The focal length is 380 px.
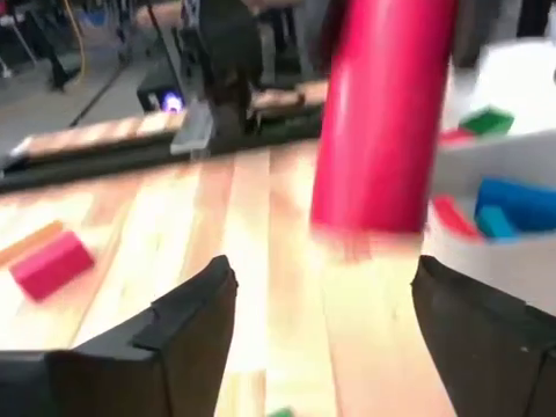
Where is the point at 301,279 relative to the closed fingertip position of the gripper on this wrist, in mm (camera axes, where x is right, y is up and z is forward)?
(6, -38, 196)

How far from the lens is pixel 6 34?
4399 millimetres

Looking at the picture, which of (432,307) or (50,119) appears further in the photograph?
(50,119)

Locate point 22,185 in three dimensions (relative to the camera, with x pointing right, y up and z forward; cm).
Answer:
(-35.0, 3.1, 52.1)

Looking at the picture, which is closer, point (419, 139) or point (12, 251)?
point (419, 139)

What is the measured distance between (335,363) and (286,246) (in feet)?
0.396

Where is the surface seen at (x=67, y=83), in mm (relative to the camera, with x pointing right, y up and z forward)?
(-2276, 1350, 4112)

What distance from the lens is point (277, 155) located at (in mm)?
468

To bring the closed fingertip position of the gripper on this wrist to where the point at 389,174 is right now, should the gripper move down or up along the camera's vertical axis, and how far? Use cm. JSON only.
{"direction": "up", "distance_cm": 2.8}

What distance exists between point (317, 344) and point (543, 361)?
0.699 ft

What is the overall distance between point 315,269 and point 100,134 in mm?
484

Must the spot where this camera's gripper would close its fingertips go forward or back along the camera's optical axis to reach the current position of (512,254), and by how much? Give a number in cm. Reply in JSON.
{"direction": "forward", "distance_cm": 9.2}

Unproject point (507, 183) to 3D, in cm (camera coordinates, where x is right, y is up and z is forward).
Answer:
(18.3, 2.0, 29.2)

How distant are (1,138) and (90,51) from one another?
180.4 cm

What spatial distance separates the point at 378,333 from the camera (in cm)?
25.4

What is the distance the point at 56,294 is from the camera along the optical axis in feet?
1.143

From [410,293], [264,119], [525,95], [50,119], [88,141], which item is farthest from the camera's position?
[50,119]

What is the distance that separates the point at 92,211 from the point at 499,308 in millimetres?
463

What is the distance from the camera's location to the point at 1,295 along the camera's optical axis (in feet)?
1.188

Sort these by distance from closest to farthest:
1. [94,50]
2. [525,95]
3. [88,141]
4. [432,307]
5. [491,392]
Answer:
[491,392]
[432,307]
[525,95]
[88,141]
[94,50]

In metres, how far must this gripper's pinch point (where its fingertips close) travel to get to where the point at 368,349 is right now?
0.163

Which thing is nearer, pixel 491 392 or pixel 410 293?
pixel 491 392

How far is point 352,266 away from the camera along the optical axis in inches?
12.03

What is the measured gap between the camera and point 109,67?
14.235 ft

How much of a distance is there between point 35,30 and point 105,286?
4.780m

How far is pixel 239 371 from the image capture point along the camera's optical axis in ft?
0.831

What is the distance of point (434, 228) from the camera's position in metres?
0.215
